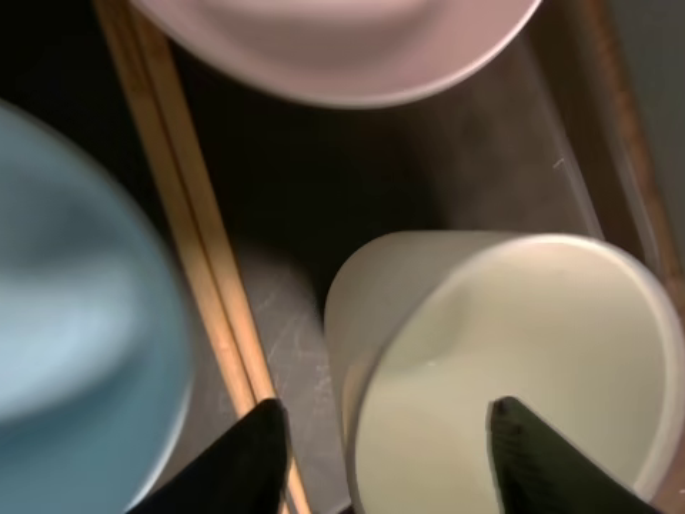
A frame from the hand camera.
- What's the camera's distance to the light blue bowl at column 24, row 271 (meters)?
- 0.143 m
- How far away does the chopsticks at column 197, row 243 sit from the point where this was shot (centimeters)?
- 15.0 cm
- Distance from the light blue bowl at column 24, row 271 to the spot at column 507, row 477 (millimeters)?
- 142 mm
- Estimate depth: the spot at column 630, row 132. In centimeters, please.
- 17.5 cm
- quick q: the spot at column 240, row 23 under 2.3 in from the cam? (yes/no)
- no
